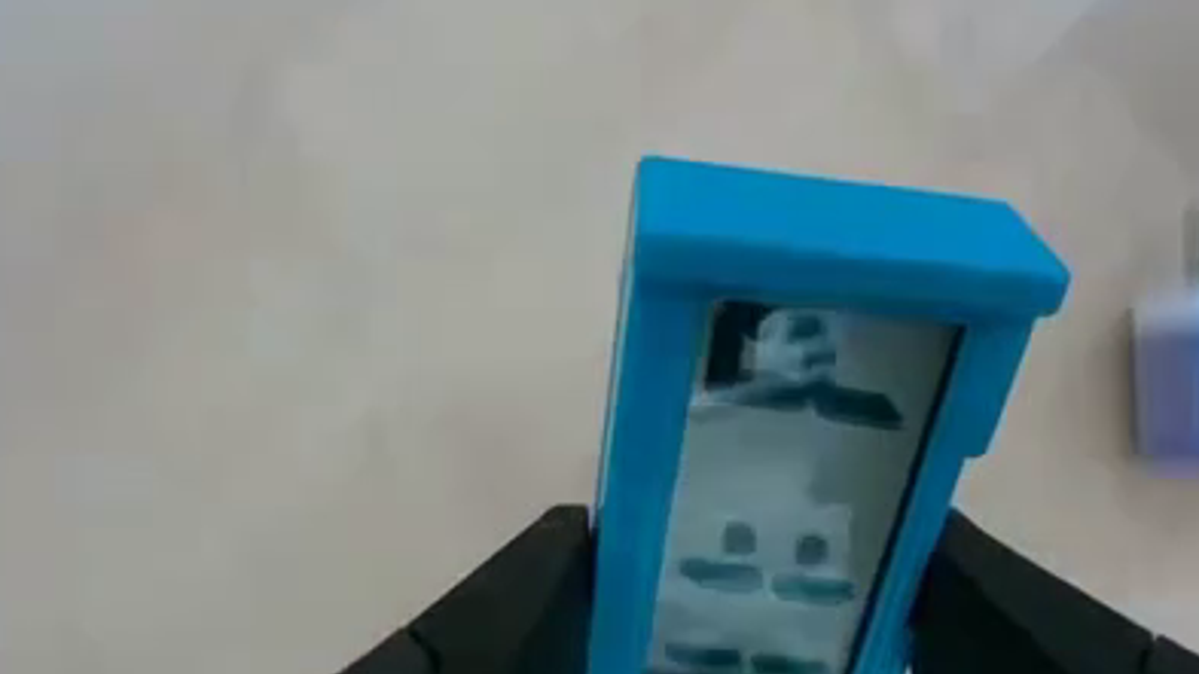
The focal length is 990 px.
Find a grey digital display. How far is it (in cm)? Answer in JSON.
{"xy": [819, 382], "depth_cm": 8.7}
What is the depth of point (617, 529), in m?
0.094
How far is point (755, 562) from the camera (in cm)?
9.7
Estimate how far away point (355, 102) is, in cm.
18.4
